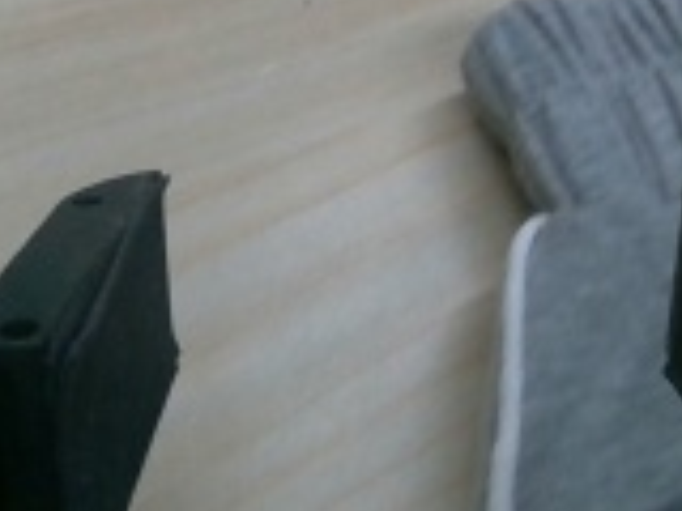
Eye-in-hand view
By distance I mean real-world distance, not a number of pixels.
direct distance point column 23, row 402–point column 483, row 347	9.9 cm
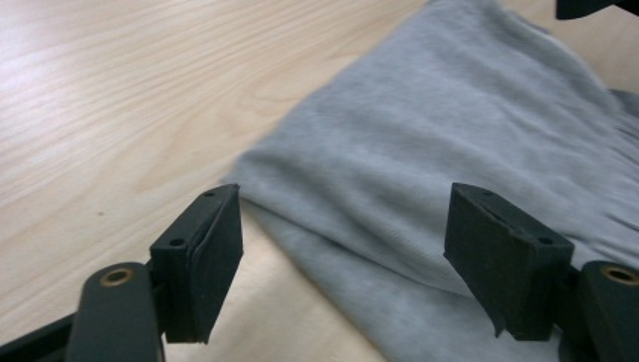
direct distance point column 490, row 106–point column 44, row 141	27.5 cm
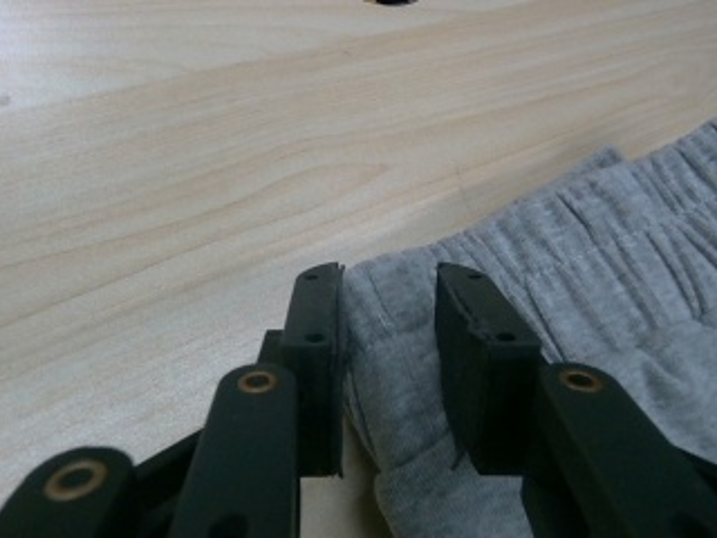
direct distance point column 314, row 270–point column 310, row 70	9.3 cm
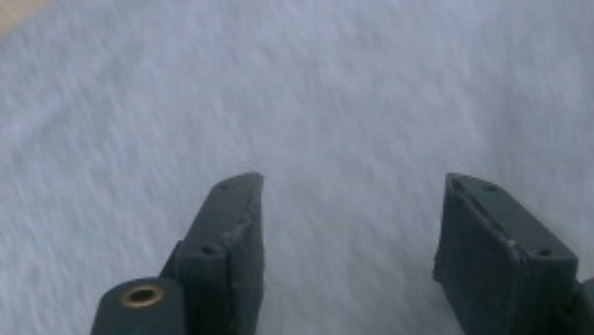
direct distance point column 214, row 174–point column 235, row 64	4.6 cm
